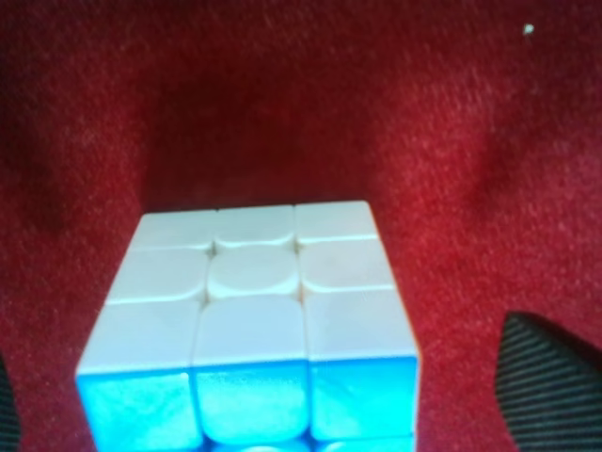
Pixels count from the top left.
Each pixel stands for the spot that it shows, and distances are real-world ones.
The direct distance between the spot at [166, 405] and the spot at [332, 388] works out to 1.1 in.
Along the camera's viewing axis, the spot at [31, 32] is 4.8 in out.
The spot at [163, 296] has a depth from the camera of 4.4 in.
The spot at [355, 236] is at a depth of 5.1 in.
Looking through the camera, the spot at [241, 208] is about 5.8 in away.
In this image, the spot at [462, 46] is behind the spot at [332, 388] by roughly 1.3 in.
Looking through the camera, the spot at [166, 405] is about 3.9 in away.
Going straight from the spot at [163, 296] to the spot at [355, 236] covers 1.7 in.
